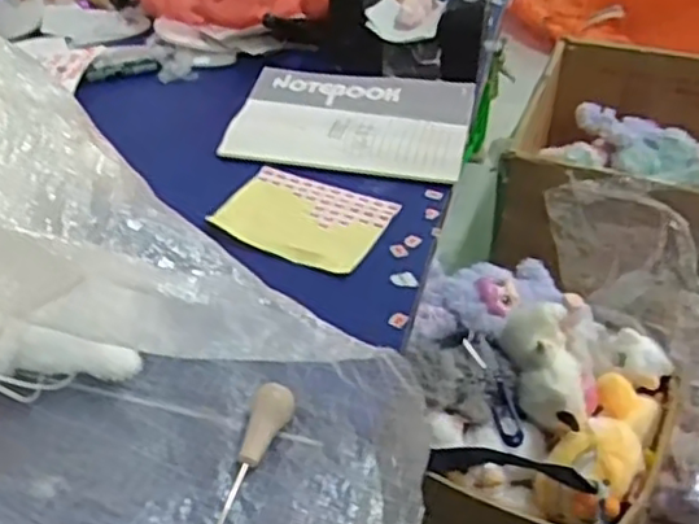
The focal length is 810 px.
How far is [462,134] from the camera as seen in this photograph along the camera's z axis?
702 mm

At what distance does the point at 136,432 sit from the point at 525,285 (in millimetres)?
626

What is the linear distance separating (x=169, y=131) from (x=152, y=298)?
349mm

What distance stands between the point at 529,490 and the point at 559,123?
33.44 inches

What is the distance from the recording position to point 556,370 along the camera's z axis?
0.820 meters

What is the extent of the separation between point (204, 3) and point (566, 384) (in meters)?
0.530

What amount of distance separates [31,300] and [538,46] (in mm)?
1872

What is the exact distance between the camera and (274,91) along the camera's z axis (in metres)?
0.741

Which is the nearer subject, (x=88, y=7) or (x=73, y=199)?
(x=73, y=199)

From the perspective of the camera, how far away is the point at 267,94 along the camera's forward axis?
29.06 inches

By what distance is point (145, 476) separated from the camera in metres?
0.417

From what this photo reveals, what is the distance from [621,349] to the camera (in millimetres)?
901

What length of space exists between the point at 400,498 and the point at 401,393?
0.174 feet

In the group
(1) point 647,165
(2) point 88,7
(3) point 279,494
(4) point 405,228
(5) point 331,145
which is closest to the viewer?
(3) point 279,494

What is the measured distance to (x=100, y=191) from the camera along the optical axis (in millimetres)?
464

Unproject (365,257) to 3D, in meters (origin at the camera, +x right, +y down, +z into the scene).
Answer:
(0.011, -0.003, 0.571)

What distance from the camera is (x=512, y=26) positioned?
6.481ft

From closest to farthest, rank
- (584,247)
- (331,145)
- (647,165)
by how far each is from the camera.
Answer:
(331,145)
(584,247)
(647,165)

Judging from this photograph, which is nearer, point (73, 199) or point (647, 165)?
point (73, 199)

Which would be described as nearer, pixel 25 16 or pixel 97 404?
pixel 97 404

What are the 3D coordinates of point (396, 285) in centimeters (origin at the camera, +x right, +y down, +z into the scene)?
(3.1, 1.6, 54.7)

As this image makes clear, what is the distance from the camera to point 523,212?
1315 millimetres

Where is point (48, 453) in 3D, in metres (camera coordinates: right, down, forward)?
(-0.158, 0.101, 0.427)
